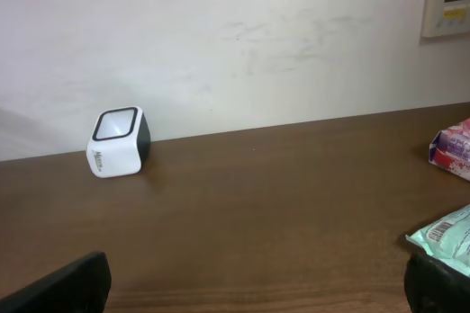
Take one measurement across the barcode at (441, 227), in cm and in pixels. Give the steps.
Physical size ≈ 2.4 cm
Opposite edges: (431, 240), (447, 221)
Size in the image = √((447 - 431)² + (240 - 221)²) = 25 px
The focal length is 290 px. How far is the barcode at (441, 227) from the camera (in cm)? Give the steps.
Distance from the camera = focal length × physical size / size in the image = 290 × 2.4 / 25 = 27.8 cm
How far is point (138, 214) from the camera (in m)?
0.414
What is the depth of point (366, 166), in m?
0.445
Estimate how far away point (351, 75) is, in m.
0.582
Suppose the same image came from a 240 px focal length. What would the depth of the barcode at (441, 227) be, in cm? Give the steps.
Distance from the camera = focal length × physical size / size in the image = 240 × 2.4 / 25 = 23.0 cm
